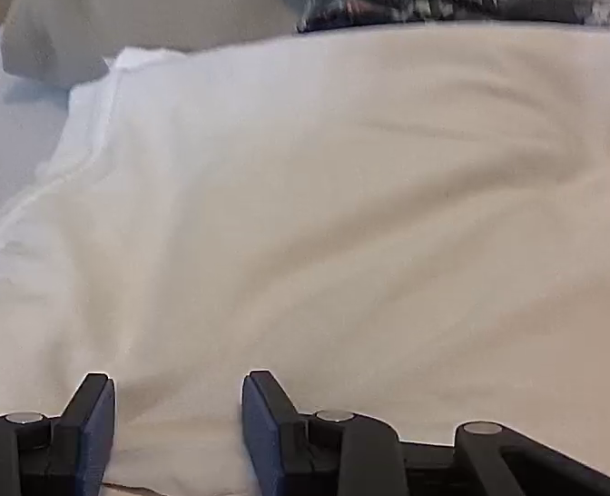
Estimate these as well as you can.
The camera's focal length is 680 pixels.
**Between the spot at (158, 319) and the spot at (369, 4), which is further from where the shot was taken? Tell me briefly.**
The spot at (369, 4) is farther.

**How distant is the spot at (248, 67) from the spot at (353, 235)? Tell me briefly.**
Around 4.3 inches, point to point.

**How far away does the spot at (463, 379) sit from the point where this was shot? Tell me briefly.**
It's 6.5 inches away.

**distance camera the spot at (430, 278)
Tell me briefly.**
Somewhere near 7.6 inches.

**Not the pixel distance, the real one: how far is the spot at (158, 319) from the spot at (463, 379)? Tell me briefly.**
About 3.3 inches, straight-line.

